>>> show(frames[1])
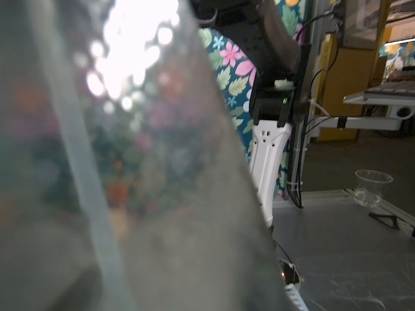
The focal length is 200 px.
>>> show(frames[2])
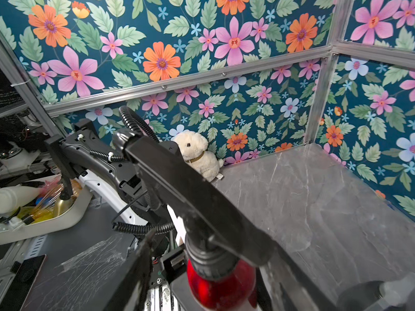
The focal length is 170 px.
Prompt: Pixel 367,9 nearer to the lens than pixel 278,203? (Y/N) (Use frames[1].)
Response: Y

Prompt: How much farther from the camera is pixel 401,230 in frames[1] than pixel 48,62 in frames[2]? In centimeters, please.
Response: 22.1 cm

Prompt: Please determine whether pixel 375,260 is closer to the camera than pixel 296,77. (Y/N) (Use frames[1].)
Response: N

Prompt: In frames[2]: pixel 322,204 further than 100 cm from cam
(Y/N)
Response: N

